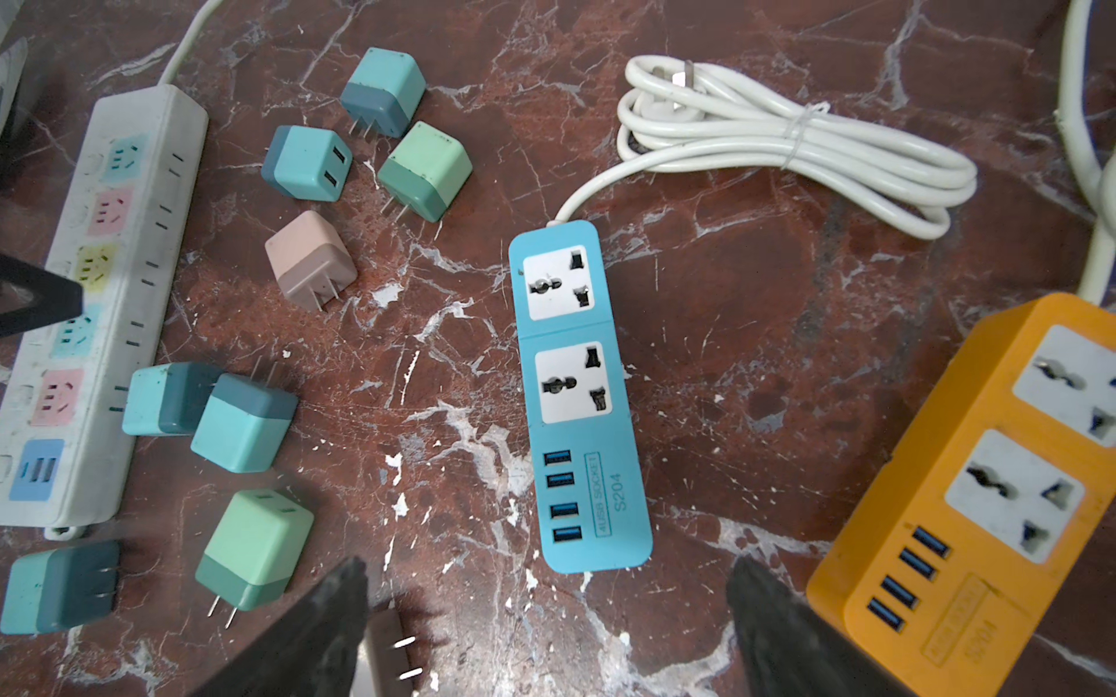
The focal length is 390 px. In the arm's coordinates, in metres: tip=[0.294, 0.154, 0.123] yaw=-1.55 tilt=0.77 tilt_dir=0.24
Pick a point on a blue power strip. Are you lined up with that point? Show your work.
Blue power strip: pixel (573, 392)
Spot straight below the gripper: (584, 529)
Error right in the picture ≈ -0.004 m
Error up in the picture ≈ 0.058 m
Picture right, in the arm's axes = (cos(yaw), sin(yaw)) = (cos(-1.55), sin(-1.55)) = (0.021, -1.000)
Picture up, in the arm's axes = (-sin(yaw), cos(yaw)) = (1.000, 0.021)
Move = error right × picture right + error up × picture up = -0.004 × (0.021, -1.000) + 0.058 × (1.000, 0.021) = (0.058, 0.005) m
Target = tip + move = (0.294, 0.154) + (0.058, 0.005) = (0.352, 0.159) m
Length of the move = √(0.058² + 0.005²) = 0.058 m
Lined up (within 0.02 m)? 0.058 ≥ 0.02, so no
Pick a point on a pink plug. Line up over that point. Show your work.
Pink plug: pixel (386, 652)
Spot straight below the gripper: (584, 529)
Error right in the picture ≈ -0.099 m
Error up in the picture ≈ -0.057 m
Picture right, in the arm's axes = (cos(yaw), sin(yaw)) = (cos(-1.55), sin(-1.55)) = (0.021, -1.000)
Picture up, in the arm's axes = (-sin(yaw), cos(yaw)) = (1.000, 0.021)
Move = error right × picture right + error up × picture up = -0.099 × (0.021, -1.000) + (-0.057) × (1.000, 0.021) = (-0.059, 0.098) m
Target = tip + move = (0.294, 0.154) + (-0.059, 0.098) = (0.235, 0.252) m
Length of the move = √((-0.059)² + 0.098²) = 0.114 m
Lined up to begin with (within 0.02 m)? 0.114 ≥ 0.02, so no
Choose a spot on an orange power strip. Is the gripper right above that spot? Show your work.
Orange power strip: pixel (977, 500)
Spot straight below the gripper: (584, 529)
Error right in the picture ≈ 0.152 m
Error up in the picture ≈ 0.015 m
Picture right, in the arm's axes = (cos(yaw), sin(yaw)) = (cos(-1.55), sin(-1.55)) = (0.021, -1.000)
Picture up, in the arm's axes = (-sin(yaw), cos(yaw)) = (1.000, 0.021)
Move = error right × picture right + error up × picture up = 0.152 × (0.021, -1.000) + 0.015 × (1.000, 0.021) = (0.018, -0.152) m
Target = tip + move = (0.294, 0.154) + (0.018, -0.152) = (0.312, 0.002) m
Length of the move = √(0.018² + (-0.152)²) = 0.153 m
Lined up (within 0.02 m)? 0.153 ≥ 0.02, so no
